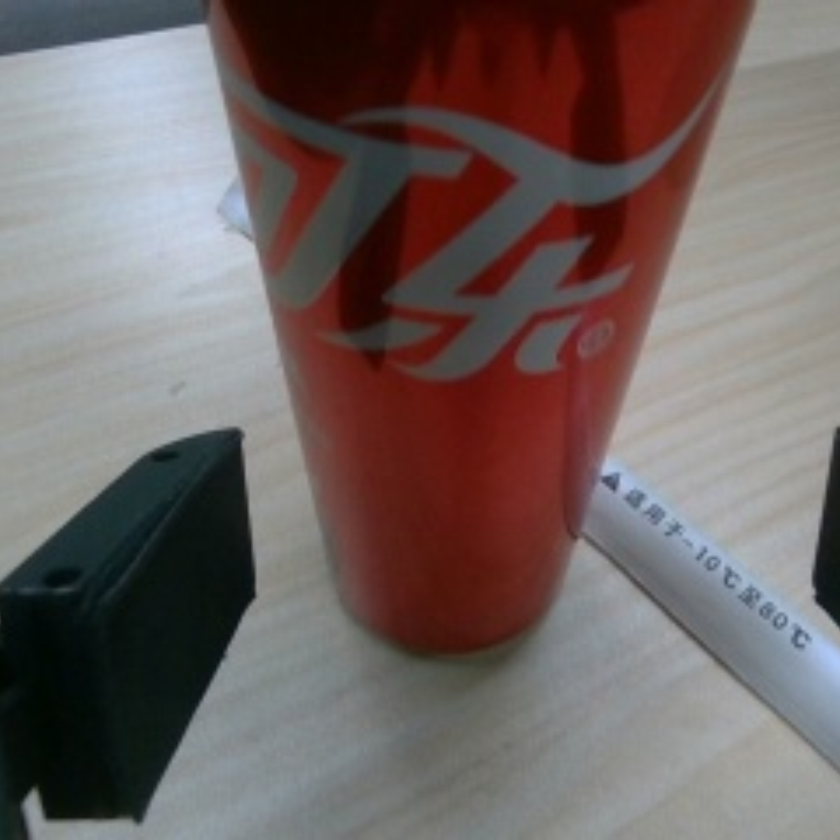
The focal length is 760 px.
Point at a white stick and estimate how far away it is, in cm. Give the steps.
Position in the image: (827, 694)
Edges: (780, 712), (835, 648)
Size in the image = √((835 − 780)² + (712 − 648)²) = 84 px
Actual size ≈ 1.8 cm
Depth = focal length × actual size ÷ size in the image = 760 × 1.8 ÷ 84 = 16.3 cm
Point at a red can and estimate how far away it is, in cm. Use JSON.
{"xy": [470, 134], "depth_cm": 6.7}
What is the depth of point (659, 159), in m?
0.077
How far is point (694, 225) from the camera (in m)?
0.263
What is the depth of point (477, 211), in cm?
7.3
